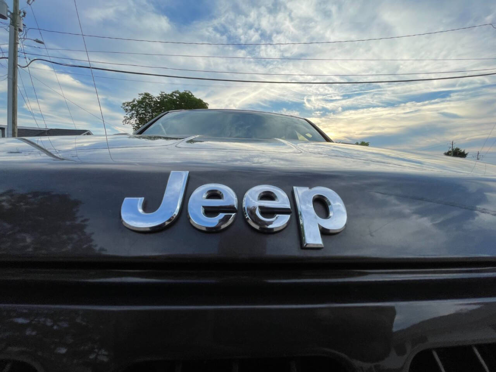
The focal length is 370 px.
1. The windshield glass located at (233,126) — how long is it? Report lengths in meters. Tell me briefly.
1.33 m, roughly.
